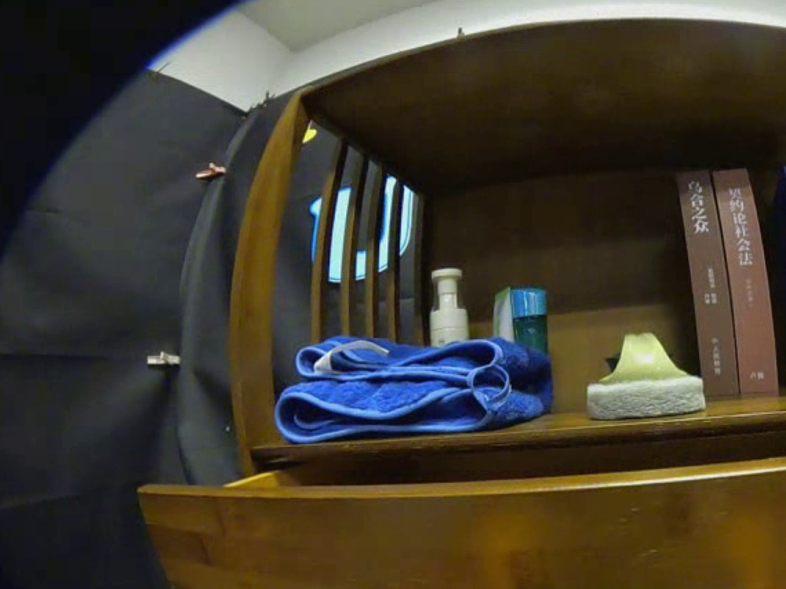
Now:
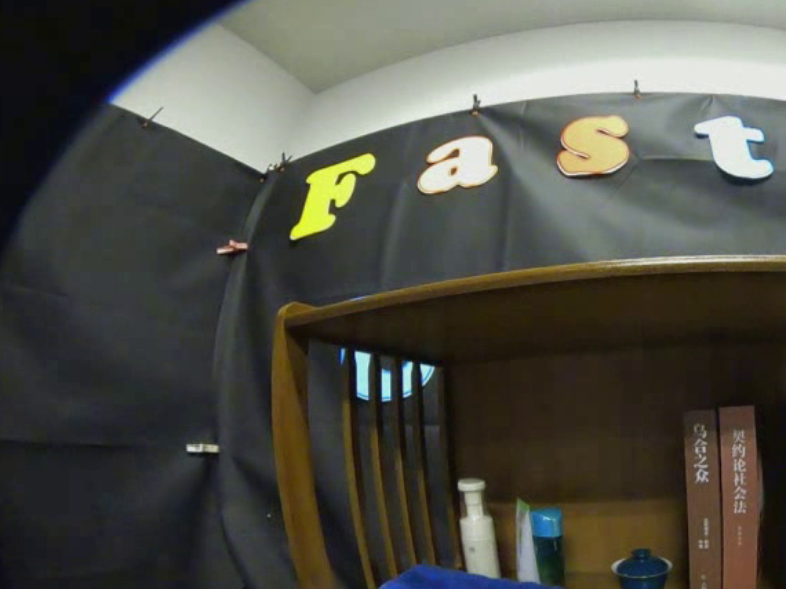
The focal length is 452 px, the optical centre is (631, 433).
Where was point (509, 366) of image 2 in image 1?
[491, 190]
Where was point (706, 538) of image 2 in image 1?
[713, 292]
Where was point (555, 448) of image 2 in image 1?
[536, 261]
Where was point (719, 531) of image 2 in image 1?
[726, 286]
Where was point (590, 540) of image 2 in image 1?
[578, 348]
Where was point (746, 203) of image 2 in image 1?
hidden
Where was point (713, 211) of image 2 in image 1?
hidden
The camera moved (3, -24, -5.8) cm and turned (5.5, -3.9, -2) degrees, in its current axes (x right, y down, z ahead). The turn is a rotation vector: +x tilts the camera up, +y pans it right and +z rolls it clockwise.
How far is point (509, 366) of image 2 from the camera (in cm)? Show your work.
In image 1: (491, 190)
Lens distortion: too large to triangulate
Depth by eye ≈ 64.8 cm
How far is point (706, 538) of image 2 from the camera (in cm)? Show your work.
In image 1: (713, 292)
Lens distortion: too large to triangulate
Depth by eye ≈ 47.6 cm
